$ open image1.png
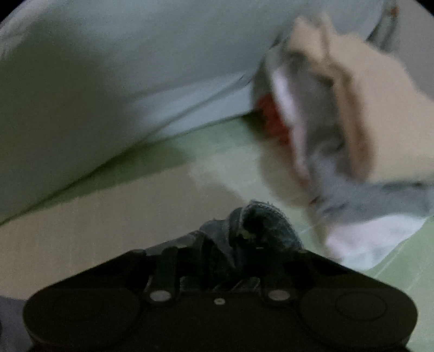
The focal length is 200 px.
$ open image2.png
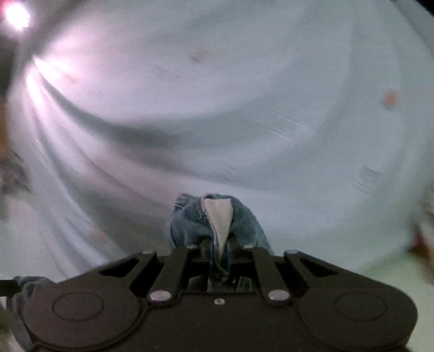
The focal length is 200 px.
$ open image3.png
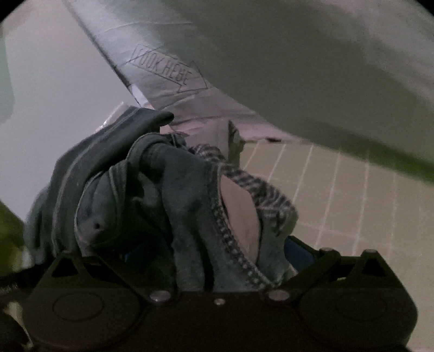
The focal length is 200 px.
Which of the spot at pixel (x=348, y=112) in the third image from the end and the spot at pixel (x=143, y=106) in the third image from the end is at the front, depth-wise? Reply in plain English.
The spot at pixel (x=348, y=112) in the third image from the end, I think.

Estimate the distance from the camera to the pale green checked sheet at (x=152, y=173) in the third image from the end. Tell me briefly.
I'd estimate 28.9 cm.

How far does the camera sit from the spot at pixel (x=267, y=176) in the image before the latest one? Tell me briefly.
It's roughly 36.8 cm from the lens.

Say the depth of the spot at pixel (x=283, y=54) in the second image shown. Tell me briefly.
About 32.0 cm from the camera.

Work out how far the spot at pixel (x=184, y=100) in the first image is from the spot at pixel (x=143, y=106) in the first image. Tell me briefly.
Somewhere around 6.2 cm.

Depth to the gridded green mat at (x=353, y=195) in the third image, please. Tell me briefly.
Roughly 19.1 cm from the viewpoint.

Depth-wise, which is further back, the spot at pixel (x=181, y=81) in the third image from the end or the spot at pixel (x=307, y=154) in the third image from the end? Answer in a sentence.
The more distant is the spot at pixel (x=181, y=81) in the third image from the end.

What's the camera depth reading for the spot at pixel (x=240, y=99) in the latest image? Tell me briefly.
Estimated at 25.8 cm.

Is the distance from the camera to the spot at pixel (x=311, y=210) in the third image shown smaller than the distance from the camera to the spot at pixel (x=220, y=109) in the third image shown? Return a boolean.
true

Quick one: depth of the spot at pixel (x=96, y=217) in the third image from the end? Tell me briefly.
About 24.1 cm from the camera.

